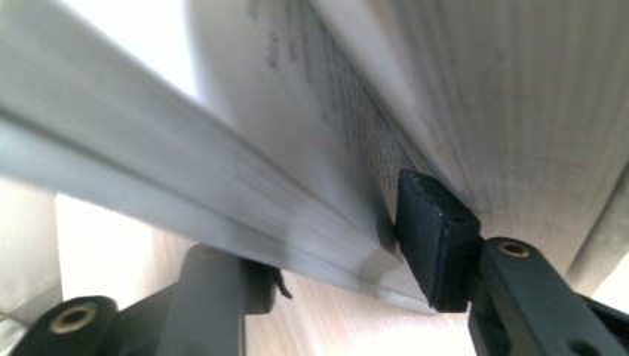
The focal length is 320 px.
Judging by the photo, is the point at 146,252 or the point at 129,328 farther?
the point at 146,252

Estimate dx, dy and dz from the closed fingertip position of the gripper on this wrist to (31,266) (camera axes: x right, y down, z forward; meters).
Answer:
(-0.243, 0.067, 0.154)

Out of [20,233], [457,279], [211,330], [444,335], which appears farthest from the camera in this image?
[20,233]

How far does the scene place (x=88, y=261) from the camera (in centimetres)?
18.7

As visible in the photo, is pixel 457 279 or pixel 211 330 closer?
pixel 211 330

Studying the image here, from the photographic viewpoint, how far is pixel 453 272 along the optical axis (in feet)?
0.245

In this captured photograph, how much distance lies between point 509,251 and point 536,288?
0.49 inches

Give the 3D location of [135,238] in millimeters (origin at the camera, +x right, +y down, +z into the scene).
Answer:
(-109, 37, 195)

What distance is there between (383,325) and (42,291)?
0.282 metres

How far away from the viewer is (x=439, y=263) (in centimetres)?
7.5

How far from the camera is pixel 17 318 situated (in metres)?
0.262

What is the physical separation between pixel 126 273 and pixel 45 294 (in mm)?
153

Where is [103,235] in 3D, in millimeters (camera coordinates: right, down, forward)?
(-128, 35, 195)

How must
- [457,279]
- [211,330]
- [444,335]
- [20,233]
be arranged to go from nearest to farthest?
[211,330]
[457,279]
[444,335]
[20,233]

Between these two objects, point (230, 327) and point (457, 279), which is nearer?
point (230, 327)

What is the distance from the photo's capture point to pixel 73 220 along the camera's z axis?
0.198 m

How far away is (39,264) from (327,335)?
254 mm

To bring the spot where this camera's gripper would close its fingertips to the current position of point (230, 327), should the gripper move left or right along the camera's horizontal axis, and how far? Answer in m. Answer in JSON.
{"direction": "left", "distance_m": 0.022}

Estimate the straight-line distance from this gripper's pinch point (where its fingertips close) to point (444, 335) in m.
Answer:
0.126

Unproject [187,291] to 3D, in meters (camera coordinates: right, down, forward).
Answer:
(-0.023, 0.021, 0.058)

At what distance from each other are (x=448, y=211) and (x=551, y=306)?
0.087 ft

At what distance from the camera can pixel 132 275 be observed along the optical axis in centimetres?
18.5

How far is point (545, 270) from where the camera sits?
0.206ft

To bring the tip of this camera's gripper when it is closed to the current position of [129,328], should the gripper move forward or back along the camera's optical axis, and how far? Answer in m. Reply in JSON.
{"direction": "back", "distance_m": 0.056}

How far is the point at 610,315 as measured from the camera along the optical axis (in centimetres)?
6.0

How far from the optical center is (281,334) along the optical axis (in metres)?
0.176

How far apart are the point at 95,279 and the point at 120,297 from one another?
0.019 m
